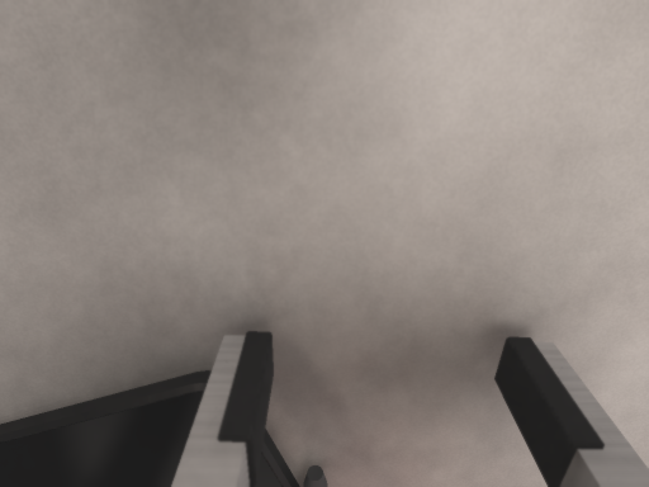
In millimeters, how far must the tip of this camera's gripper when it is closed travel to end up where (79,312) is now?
90

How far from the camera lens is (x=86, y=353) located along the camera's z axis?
4.80 inches

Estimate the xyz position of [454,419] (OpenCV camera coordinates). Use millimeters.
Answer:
(45, 61, 138)

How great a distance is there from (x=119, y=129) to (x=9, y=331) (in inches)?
2.93

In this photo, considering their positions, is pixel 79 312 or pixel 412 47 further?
pixel 79 312

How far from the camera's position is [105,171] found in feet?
0.315

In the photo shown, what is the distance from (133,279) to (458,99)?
0.313 ft

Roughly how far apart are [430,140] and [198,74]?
54 mm

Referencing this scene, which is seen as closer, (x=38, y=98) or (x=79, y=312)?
(x=38, y=98)

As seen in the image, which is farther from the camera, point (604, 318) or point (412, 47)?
point (604, 318)

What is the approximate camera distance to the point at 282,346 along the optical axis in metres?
0.122

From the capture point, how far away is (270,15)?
82 millimetres

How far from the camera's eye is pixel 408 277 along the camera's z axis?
111 mm

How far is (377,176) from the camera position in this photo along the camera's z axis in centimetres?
9.8

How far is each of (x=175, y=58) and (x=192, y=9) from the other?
10mm

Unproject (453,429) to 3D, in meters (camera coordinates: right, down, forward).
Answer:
(0.045, 0.065, 0.140)

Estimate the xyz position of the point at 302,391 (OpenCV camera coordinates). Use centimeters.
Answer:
(-0.7, 4.8, 13.0)

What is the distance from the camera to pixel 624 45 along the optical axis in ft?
0.279

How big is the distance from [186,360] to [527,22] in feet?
0.412

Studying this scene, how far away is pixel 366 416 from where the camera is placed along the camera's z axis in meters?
0.136

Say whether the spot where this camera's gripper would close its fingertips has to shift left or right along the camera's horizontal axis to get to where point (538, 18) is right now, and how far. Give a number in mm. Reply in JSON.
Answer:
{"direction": "right", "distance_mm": 27}

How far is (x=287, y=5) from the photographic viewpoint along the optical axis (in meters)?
0.081

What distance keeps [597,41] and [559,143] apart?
22mm

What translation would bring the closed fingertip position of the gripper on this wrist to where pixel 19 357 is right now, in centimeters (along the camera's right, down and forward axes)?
(-11.2, 0.3, 0.8)
